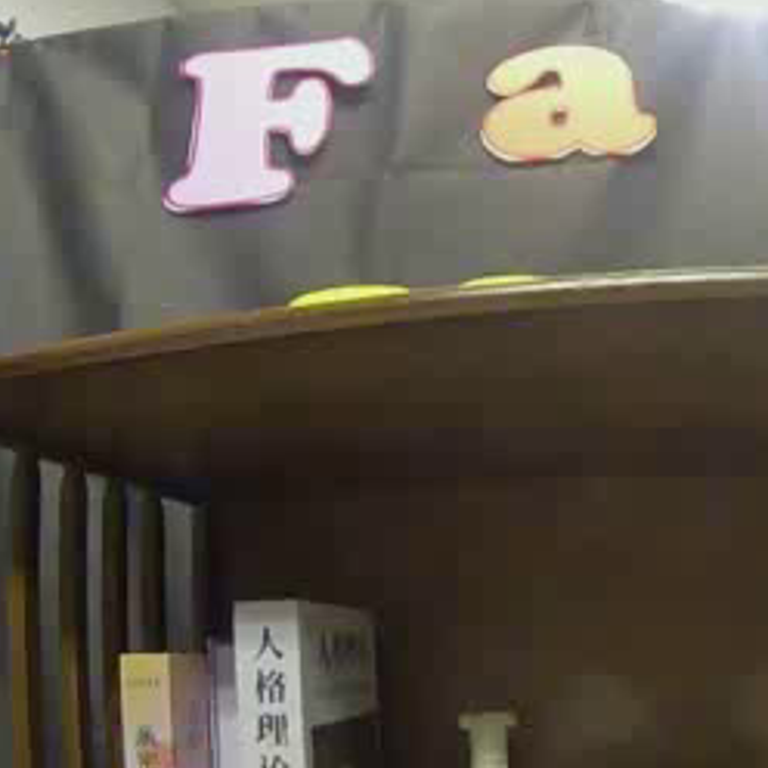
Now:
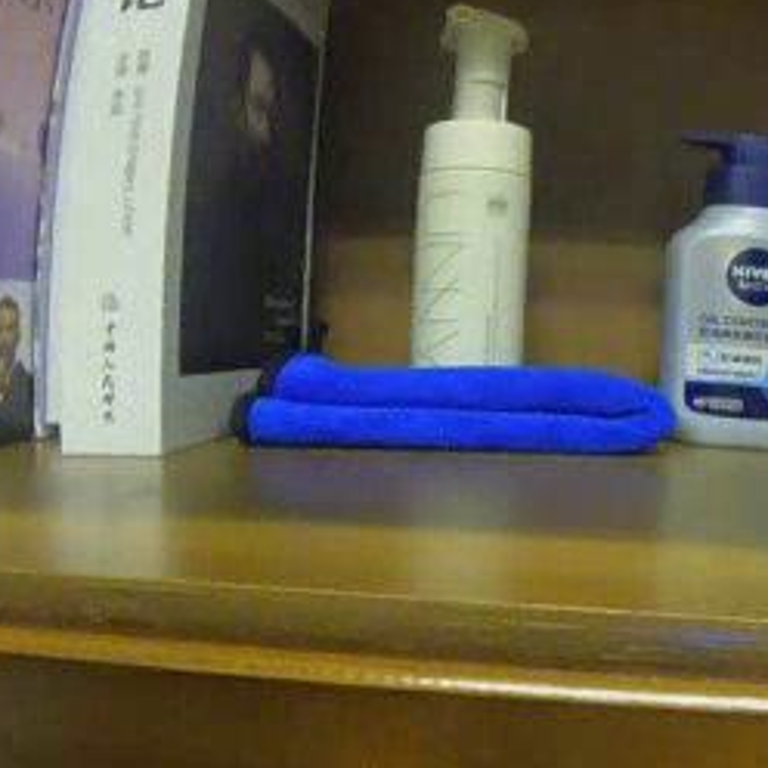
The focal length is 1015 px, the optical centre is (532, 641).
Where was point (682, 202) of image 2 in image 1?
out of view
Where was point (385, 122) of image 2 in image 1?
[425, 732]
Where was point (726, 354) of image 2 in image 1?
out of view
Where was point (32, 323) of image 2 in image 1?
out of view
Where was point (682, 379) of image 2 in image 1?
out of view
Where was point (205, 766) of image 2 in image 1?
out of view
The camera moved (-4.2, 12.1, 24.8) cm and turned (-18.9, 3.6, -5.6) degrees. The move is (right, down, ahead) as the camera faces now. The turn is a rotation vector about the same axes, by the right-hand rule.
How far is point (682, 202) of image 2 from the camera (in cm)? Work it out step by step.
Same point in image 1: out of view, so can't triangulate
Depth by eye ≈ 42.5 cm
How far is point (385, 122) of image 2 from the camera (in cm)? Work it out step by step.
Same point in image 1: (425, 732)
Lens distortion: too large to triangulate
Depth by eye ≈ 42.4 cm
